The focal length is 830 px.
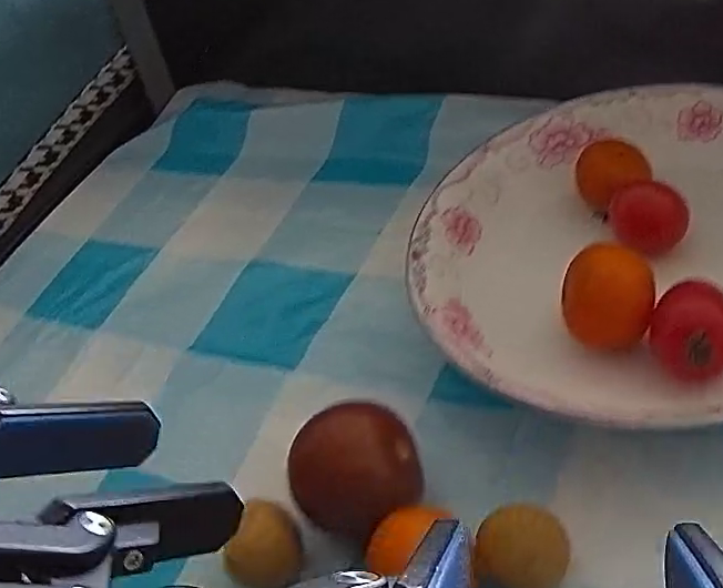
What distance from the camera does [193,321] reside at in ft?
1.157

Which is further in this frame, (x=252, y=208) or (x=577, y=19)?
(x=252, y=208)

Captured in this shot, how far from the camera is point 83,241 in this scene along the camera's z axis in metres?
0.426

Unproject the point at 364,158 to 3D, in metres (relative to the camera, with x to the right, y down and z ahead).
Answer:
(0.000, -0.067, 0.404)

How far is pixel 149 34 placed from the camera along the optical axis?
19.22 inches

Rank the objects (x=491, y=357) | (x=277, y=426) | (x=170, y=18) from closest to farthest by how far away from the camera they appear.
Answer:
(x=491, y=357) < (x=277, y=426) < (x=170, y=18)

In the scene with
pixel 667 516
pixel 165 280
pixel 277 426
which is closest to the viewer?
pixel 667 516

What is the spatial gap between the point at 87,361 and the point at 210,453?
0.094m

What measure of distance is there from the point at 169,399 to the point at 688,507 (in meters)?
0.201

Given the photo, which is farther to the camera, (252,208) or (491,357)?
(252,208)

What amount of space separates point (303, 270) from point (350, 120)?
0.100 metres

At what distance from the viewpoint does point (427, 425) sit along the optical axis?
276 millimetres

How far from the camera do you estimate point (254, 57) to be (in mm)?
462

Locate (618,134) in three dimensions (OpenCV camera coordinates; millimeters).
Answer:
(107, -69, 333)

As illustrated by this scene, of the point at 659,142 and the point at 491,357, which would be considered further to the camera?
the point at 659,142

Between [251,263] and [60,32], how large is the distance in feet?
0.682

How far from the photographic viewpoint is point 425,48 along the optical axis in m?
0.398

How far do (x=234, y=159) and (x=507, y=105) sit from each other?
15.0 cm

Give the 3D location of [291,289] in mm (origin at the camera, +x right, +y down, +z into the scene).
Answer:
(-30, -2, 351)

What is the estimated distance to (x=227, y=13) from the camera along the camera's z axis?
44.6cm

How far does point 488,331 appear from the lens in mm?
280

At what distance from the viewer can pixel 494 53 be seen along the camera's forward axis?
37.9 centimetres

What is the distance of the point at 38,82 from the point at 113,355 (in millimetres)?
189
